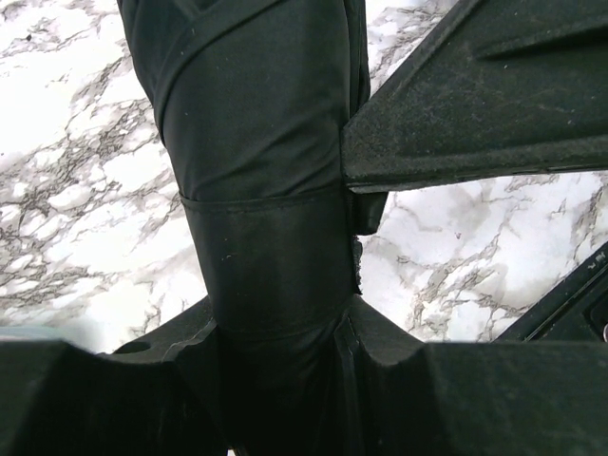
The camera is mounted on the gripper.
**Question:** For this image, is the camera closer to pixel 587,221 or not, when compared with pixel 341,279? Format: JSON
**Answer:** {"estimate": false}

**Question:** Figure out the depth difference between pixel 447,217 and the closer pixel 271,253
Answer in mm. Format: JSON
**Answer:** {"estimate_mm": 319}

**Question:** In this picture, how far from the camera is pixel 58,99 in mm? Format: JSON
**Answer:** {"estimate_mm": 380}

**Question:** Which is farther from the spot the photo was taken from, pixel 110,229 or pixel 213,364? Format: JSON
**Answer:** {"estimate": "pixel 110,229"}

